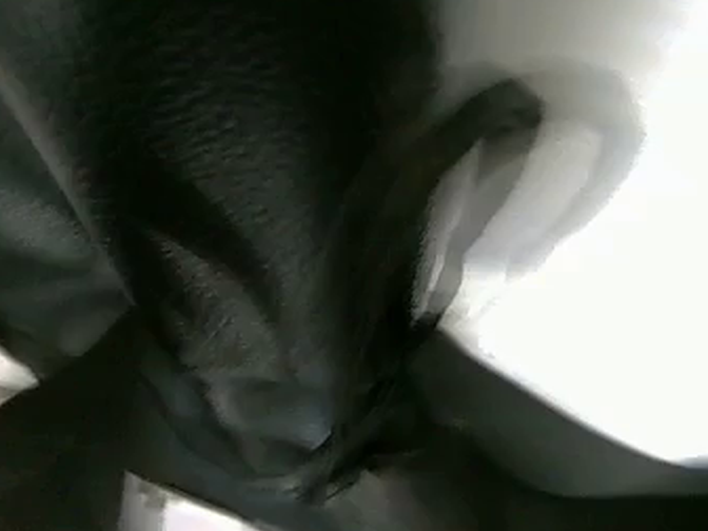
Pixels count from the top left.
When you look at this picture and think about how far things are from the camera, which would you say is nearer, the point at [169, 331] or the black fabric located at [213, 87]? the black fabric located at [213, 87]
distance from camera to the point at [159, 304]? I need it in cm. about 12.6 cm
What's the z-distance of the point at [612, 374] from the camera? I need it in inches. about 6.9 in
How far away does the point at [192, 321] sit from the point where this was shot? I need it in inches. about 5.1 in
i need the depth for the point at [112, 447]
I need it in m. about 0.083 m
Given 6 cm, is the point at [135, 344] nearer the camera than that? no
